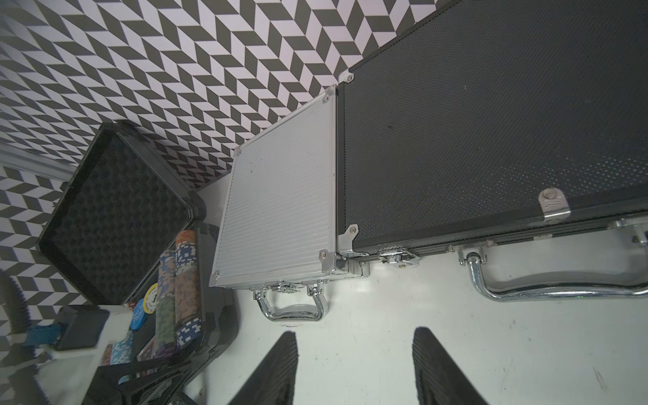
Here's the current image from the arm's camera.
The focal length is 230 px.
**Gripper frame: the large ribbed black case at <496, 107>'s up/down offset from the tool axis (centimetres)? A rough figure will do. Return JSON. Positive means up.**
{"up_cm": 8}

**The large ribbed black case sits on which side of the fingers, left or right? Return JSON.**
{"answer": "right"}

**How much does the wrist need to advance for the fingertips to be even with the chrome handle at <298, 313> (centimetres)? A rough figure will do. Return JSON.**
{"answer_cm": 12}

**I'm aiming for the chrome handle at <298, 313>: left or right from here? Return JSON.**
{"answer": "left"}

